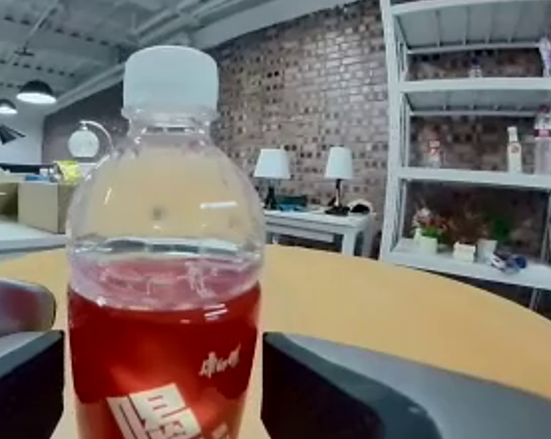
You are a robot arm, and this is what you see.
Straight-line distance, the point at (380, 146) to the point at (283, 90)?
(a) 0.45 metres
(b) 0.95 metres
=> b
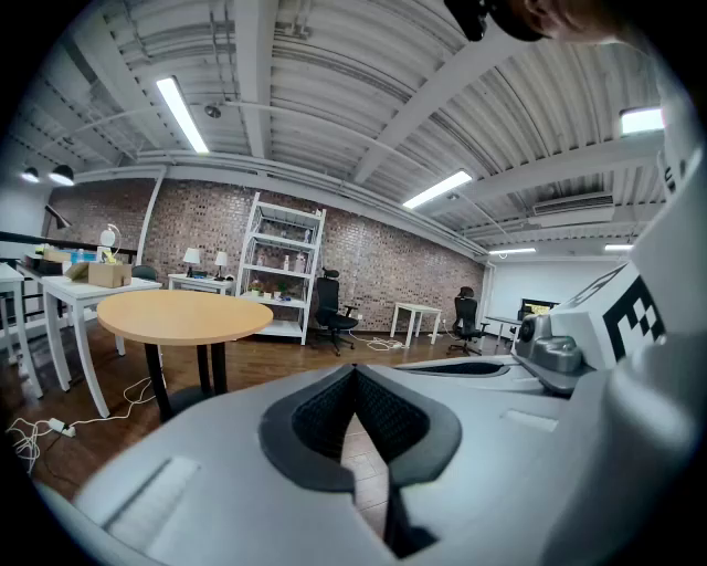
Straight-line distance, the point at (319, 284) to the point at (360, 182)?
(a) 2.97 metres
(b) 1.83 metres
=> b
